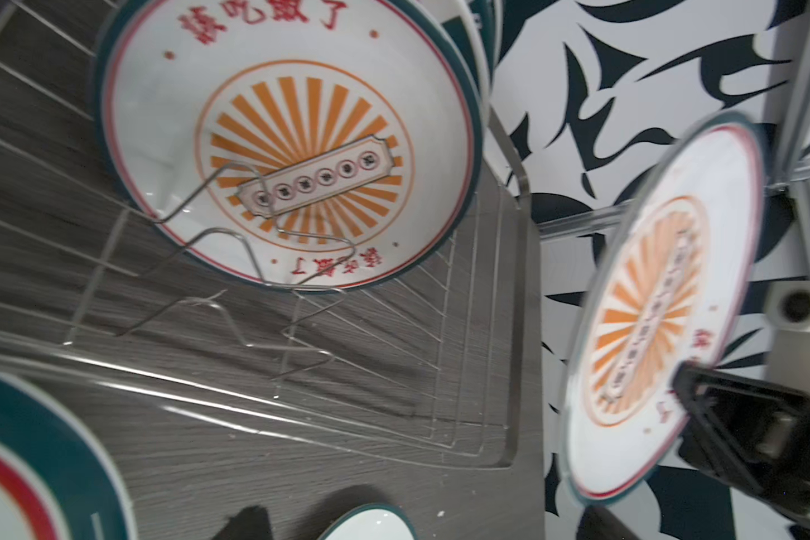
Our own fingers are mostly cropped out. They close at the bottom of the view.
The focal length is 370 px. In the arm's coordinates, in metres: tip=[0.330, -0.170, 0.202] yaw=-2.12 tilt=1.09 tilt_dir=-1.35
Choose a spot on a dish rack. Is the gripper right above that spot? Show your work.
Dish rack: pixel (28, 277)
Spot straight below the gripper: (130, 461)
Gap right in the picture ≈ -0.051 m
Gap up in the picture ≈ 0.084 m
Picture right, in the arm's axes = (cos(yaw), sin(yaw)) = (cos(-2.12), sin(-2.12)) = (-0.522, -0.853)
Picture up, in the arm's axes = (-sin(yaw), cos(yaw)) = (0.853, -0.522)
Move = gap right × picture right + gap up × picture up = -0.051 × (-0.522, -0.853) + 0.084 × (0.853, -0.522) = (0.098, 0.000) m
Goal = tip + move = (0.330, -0.170) + (0.098, 0.000) = (0.428, -0.170) m
Distance to move = √(0.098² + 0.000²) = 0.098 m
Lined up (within 0.02 m)? 0.098 ≥ 0.02, so no
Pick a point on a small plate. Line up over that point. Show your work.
Small plate: pixel (326, 91)
Spot straight below the gripper: (130, 461)
Gap right in the picture ≈ 0.015 m
Gap up in the picture ≈ 0.161 m
Picture right, in the arm's axes = (cos(yaw), sin(yaw)) = (cos(-2.12), sin(-2.12)) = (-0.522, -0.853)
Picture up, in the arm's axes = (-sin(yaw), cos(yaw)) = (0.853, -0.522)
Move = gap right × picture right + gap up × picture up = 0.015 × (-0.522, -0.853) + 0.161 × (0.853, -0.522) = (0.130, -0.097) m
Goal = tip + move = (0.330, -0.170) + (0.130, -0.097) = (0.460, -0.267) m
Distance to move = √(0.130² + (-0.097)²) = 0.162 m
Already lined up (within 0.02 m)? 0.162 ≥ 0.02, so no
